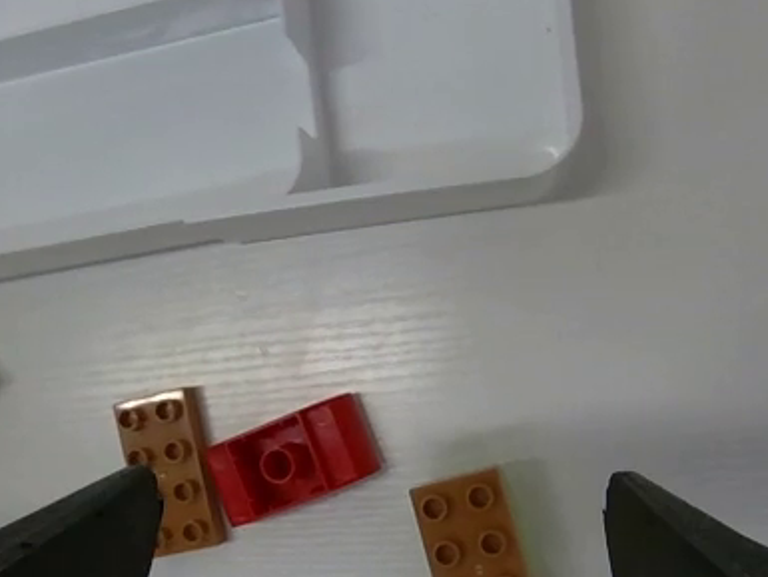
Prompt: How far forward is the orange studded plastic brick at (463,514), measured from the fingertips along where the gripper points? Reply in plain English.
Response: Counting only the direction the gripper points, the orange studded plastic brick at (463,514) is ahead of the jaw tips by 5.5 cm.

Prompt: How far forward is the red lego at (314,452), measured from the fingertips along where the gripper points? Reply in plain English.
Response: Counting only the direction the gripper points, the red lego at (314,452) is ahead of the jaw tips by 8.1 cm.

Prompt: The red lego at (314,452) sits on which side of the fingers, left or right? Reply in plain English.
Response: Relative to the end effector, the red lego at (314,452) falls on the left.

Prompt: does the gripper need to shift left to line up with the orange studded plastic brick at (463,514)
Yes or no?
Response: No.

